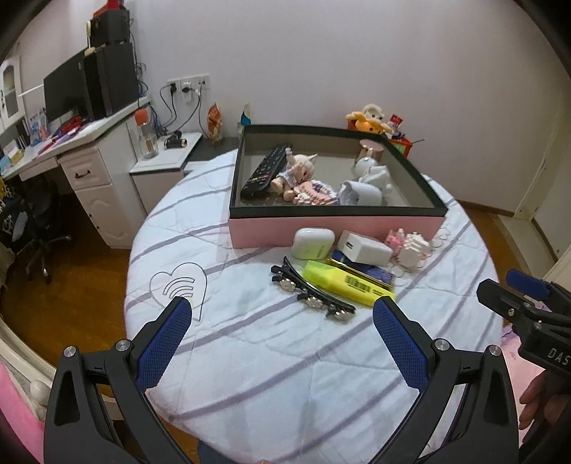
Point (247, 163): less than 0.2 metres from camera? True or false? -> False.
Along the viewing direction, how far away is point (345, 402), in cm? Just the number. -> 13.9
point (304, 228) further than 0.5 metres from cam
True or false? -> False.
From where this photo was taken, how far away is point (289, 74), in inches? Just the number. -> 36.0
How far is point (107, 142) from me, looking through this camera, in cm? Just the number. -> 66.1
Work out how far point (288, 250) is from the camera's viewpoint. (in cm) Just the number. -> 24.8
